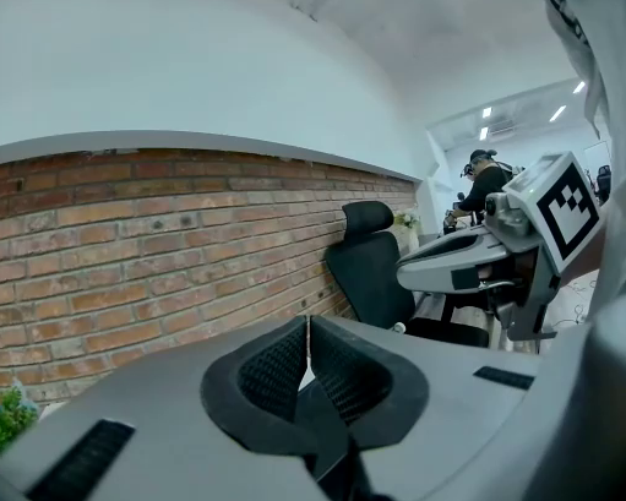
distance camera the spot at [384, 132]
In m, please.
1.371
what is distance of the spot at [240, 295] to the camera
In m, please.
0.664
From this vantage point, how far off is the spot at [434, 162], in m?
2.139
Estimate the camera's range to the spot at [379, 292]. In m, please.
1.011
How do the spot at [290, 114] and the spot at [349, 207] compare, which is closer to the camera?
spot at [290, 114]
Straight-line distance, the spot at [259, 230] to the spot at [384, 132], in m?
1.420
